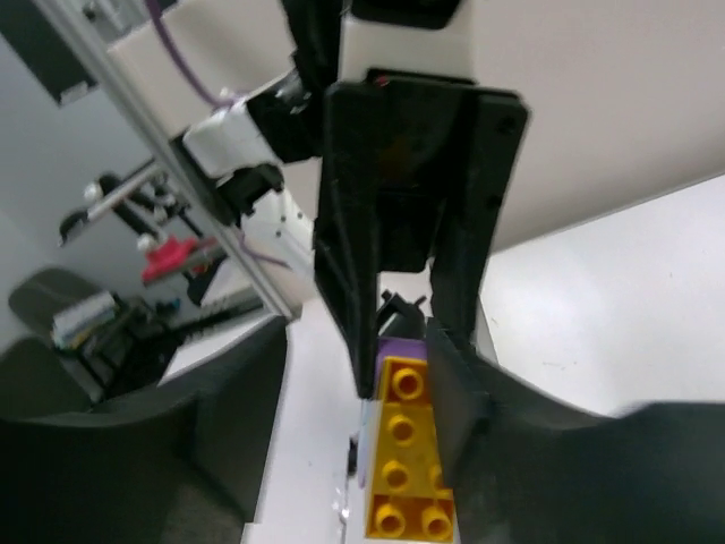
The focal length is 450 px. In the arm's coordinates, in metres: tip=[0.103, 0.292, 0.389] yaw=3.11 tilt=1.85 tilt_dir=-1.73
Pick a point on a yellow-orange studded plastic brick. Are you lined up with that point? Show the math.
Yellow-orange studded plastic brick: at (409, 501)
Going straight down, the gripper lands at: (379, 365)
Offset right in the image ≈ -0.005 m (measured in the arm's xy plane; from this camera angle, the point appears right of the landing spot)
Offset up in the image ≈ -0.028 m
Image right, in the arm's axes = (cos(yaw), sin(yaw)) = (cos(3.11), sin(3.11)) = (-1.000, 0.032)
Image up, in the arm's axes = (-sin(yaw), cos(yaw)) = (-0.032, -1.000)
Move = offset right × image right + offset up × image up = -0.005 × (-1.000, 0.032) + (-0.028) × (-0.032, -1.000) = (0.006, 0.028) m
Target = tip + move = (0.103, 0.292) + (0.006, 0.028) = (0.109, 0.320) m
Distance to move = √(0.006² + 0.028²) = 0.029 m
Lined up (within 0.02 m)? 0.029 ≥ 0.02, so no
